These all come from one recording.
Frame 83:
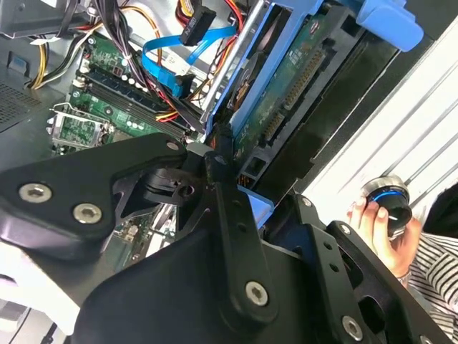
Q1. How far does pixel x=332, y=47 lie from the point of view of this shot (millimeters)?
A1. about 91 millimeters

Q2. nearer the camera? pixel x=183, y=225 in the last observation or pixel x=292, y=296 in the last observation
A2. pixel x=292, y=296 in the last observation

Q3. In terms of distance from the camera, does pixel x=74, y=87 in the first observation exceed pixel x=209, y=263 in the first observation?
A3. yes

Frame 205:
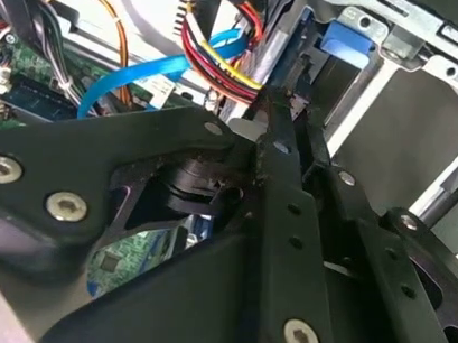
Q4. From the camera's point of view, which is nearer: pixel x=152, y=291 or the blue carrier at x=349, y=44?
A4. pixel x=152, y=291

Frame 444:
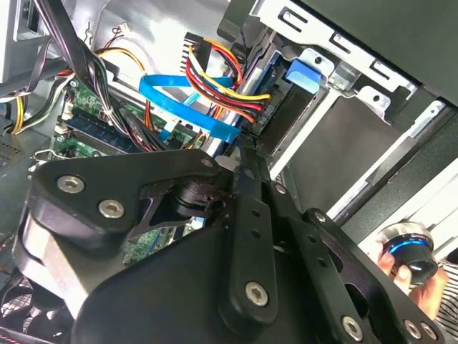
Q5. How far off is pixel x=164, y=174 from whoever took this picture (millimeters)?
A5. about 93 millimeters

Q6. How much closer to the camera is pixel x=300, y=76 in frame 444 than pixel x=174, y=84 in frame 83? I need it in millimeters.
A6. 45 millimeters

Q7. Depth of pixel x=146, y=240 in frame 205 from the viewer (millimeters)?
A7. about 411 millimeters

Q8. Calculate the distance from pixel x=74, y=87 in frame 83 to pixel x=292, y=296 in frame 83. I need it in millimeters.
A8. about 375 millimeters

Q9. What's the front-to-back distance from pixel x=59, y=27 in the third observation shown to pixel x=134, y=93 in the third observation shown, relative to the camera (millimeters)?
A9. about 142 millimeters

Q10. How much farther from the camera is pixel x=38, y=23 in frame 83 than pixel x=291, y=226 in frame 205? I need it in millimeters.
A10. 142 millimeters

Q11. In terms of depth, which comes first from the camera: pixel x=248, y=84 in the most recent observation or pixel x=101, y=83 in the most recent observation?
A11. pixel x=248, y=84 in the most recent observation

